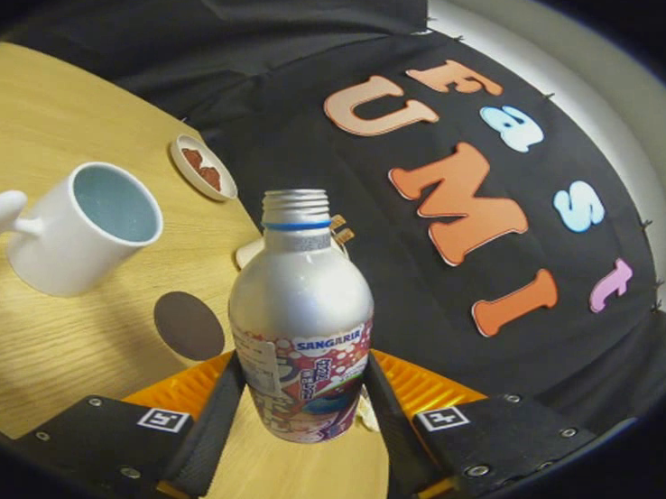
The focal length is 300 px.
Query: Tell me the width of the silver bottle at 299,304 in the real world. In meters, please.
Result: About 0.058 m
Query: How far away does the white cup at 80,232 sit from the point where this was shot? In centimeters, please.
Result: About 11.8 cm
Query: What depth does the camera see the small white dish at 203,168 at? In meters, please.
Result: About 0.539 m
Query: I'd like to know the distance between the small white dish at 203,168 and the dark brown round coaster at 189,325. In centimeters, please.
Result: About 38.5 cm
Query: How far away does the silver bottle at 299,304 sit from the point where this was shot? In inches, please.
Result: About 4.1 in
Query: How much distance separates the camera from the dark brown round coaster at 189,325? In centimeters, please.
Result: About 28.2 cm
